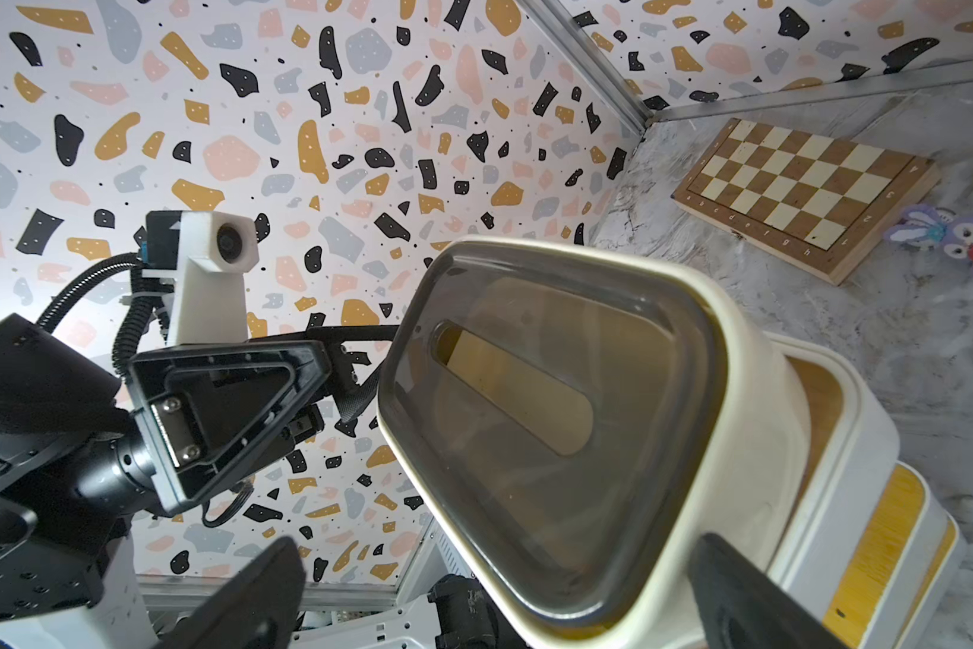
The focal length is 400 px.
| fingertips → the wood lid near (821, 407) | 117mm. |
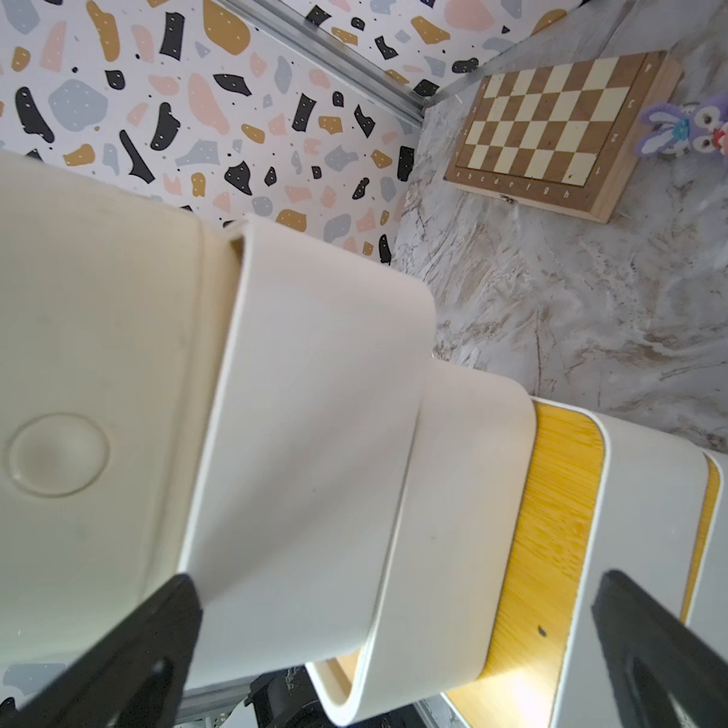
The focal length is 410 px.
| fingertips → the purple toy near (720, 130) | 334mm. |
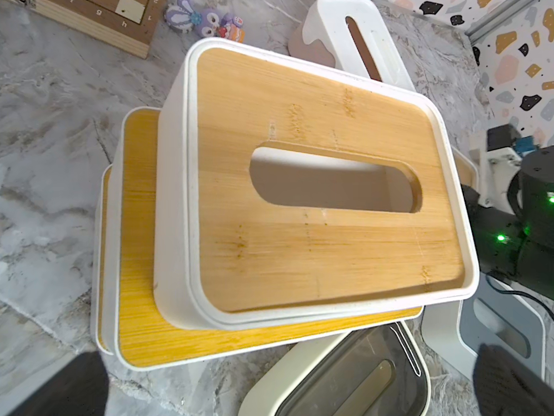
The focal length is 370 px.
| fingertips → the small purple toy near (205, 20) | 433mm. |
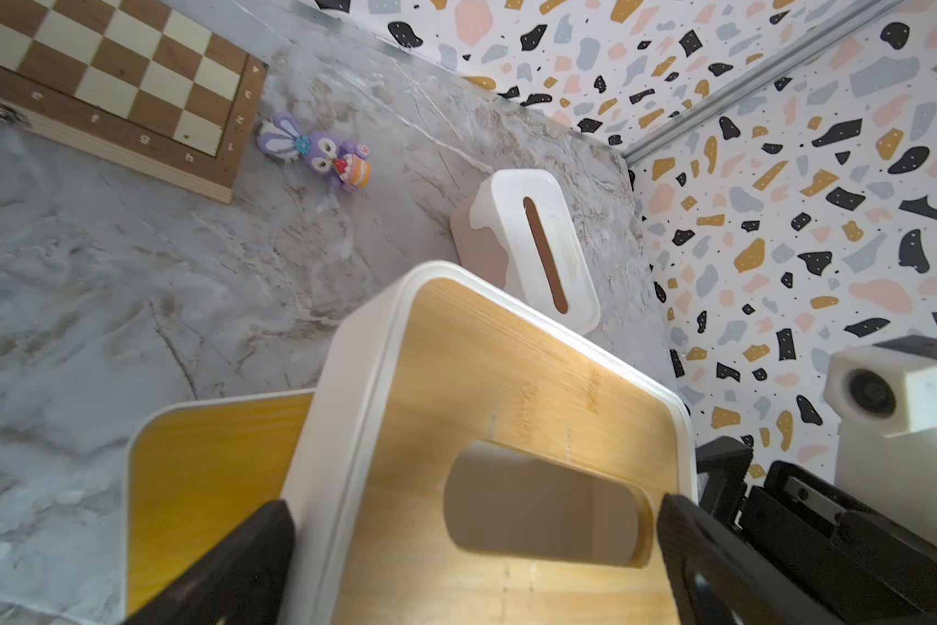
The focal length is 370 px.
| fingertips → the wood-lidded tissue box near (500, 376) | 40mm. |
